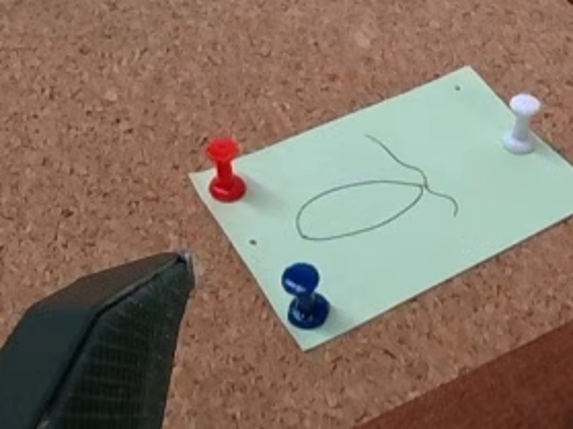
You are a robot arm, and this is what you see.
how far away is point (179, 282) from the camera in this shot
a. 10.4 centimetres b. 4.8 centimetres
a

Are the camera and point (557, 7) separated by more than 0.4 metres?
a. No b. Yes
a

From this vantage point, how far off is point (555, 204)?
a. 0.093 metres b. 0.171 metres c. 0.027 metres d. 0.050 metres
b

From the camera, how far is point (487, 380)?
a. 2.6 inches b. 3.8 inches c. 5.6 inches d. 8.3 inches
c

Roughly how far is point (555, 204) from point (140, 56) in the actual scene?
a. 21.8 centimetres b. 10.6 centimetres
b

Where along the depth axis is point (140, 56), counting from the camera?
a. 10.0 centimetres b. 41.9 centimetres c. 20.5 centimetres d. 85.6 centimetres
c

